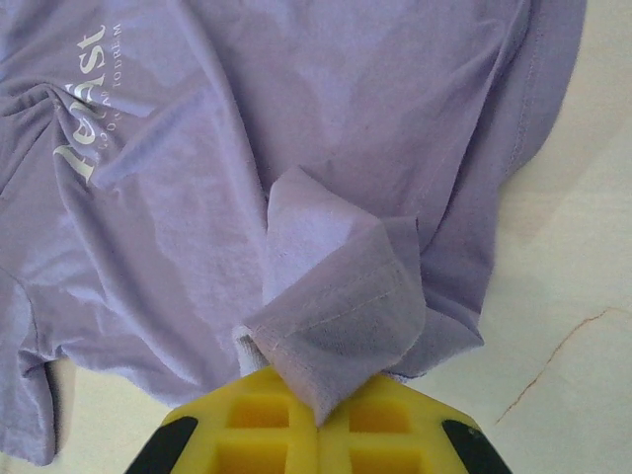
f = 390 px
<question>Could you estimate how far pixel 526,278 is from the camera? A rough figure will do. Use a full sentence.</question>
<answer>The depth of pixel 526,278 is 0.18 meters.</answer>
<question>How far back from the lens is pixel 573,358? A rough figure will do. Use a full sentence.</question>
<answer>In camera coordinates, pixel 573,358 has a depth of 0.17 meters.</answer>
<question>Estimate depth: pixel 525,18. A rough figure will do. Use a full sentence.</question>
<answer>Measured from the camera, pixel 525,18 is 0.20 meters away.</answer>
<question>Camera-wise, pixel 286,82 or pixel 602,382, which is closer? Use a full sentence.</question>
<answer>Of pixel 286,82 and pixel 602,382, the shallower in depth is pixel 602,382.</answer>
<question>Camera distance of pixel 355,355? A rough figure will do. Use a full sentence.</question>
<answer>Pixel 355,355 sits 0.08 meters from the camera.</answer>
